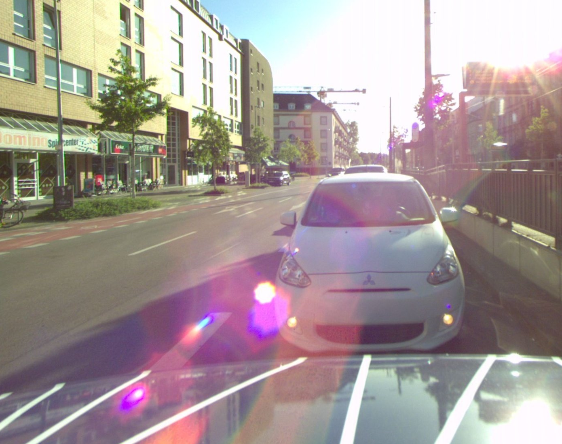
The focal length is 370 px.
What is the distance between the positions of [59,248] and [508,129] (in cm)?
7302

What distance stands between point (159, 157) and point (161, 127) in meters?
2.81

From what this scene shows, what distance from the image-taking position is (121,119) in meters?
19.3

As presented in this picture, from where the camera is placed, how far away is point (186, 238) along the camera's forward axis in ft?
35.0

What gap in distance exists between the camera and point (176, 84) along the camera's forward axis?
3533 cm

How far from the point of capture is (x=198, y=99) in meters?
39.0

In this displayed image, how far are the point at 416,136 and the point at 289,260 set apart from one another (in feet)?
60.5

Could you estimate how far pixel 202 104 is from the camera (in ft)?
132

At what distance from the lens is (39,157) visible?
24.0 m

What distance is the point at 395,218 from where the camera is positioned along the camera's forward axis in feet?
14.8

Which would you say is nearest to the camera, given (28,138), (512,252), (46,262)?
(512,252)

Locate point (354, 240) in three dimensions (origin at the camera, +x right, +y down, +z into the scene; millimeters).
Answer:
(748, 184, 3571)

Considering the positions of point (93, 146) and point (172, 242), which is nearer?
point (172, 242)

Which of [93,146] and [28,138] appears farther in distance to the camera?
[93,146]

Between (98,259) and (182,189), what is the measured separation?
26.3 meters

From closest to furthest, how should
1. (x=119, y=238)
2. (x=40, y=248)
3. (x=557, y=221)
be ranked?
(x=557, y=221) → (x=40, y=248) → (x=119, y=238)

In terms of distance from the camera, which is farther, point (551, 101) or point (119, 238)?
point (551, 101)

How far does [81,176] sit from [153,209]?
9.13 meters

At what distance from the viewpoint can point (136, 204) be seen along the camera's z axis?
19.2 m

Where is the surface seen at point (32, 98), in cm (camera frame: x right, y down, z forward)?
(-1235, -655, 2194)

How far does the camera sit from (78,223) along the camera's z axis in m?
16.2

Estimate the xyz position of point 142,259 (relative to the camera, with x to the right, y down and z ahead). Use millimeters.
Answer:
(-2565, 676, 8318)

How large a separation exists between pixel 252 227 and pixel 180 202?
13.1m
